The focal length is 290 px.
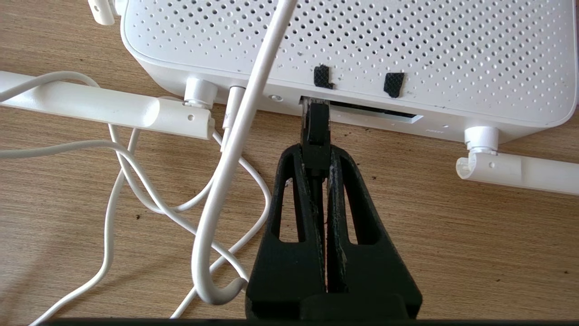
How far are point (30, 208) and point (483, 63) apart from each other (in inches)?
9.37

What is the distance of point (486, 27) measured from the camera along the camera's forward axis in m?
0.137

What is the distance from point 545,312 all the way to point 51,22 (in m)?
0.321

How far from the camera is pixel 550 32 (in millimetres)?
140

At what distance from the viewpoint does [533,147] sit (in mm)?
170

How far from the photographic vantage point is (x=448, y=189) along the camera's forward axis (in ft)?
0.545

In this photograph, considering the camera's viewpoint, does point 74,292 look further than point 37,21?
No

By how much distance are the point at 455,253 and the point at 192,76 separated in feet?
0.541

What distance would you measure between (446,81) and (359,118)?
4.3 centimetres

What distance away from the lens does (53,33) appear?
0.168 m

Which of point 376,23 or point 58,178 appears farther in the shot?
point 58,178

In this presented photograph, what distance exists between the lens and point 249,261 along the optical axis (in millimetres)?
155

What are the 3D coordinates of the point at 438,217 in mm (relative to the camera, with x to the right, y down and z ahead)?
(83, 29, 163)

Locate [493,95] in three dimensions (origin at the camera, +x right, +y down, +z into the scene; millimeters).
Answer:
(93, -32, 133)

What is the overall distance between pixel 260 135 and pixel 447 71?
0.322 feet

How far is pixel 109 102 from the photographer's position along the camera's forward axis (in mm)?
135

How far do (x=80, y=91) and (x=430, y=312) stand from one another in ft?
0.675

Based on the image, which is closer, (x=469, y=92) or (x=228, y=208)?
(x=469, y=92)

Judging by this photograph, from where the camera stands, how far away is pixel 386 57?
0.438 feet

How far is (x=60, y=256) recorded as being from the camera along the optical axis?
15.0cm

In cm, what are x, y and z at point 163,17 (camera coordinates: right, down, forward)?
(-5.7, -6.7, 13.1)
